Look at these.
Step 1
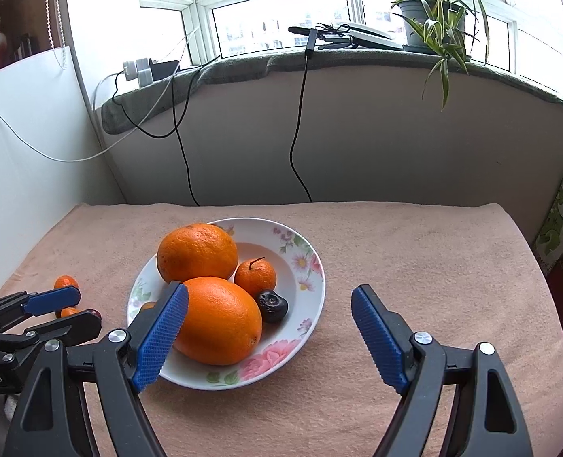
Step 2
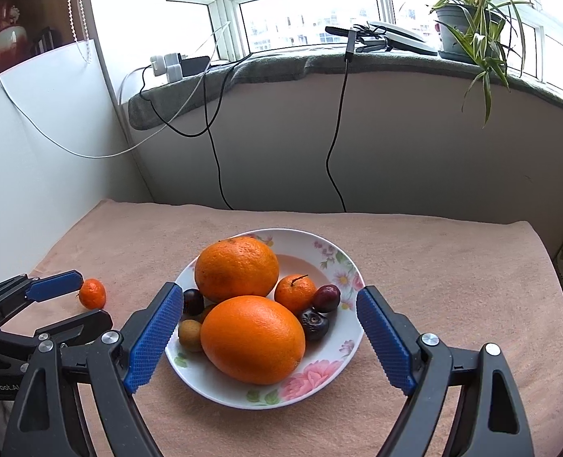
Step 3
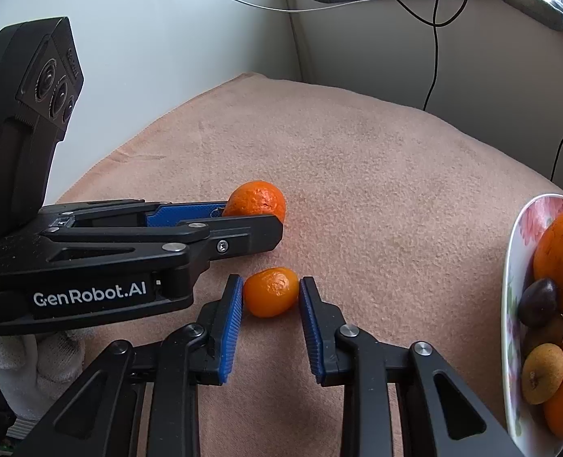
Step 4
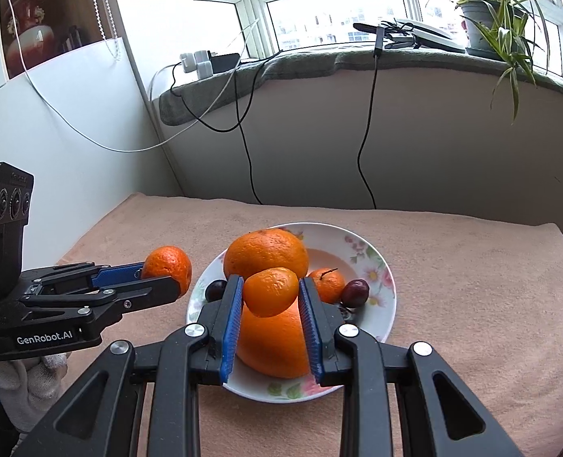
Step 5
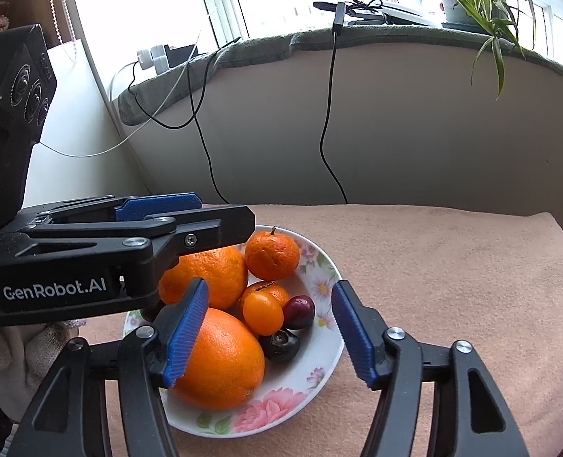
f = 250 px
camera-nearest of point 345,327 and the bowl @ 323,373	point 345,327
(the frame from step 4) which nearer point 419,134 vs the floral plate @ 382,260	the floral plate @ 382,260
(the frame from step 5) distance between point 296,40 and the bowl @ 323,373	14.3 inches
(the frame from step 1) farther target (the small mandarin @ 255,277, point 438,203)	point 438,203
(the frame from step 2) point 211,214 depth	14.1 inches
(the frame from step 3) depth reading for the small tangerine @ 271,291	4.4 inches
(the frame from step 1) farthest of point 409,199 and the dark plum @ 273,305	point 409,199
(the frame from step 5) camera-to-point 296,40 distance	10.5 inches
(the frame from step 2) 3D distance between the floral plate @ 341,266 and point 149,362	7.1 inches
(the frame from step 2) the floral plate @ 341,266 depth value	8.6 inches
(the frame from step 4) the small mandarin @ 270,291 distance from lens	4.5 inches
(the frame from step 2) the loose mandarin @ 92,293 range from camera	9.1 inches
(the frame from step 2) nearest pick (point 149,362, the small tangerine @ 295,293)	point 149,362
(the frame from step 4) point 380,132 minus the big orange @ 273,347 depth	8.6 inches
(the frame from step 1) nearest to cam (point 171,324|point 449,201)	point 171,324
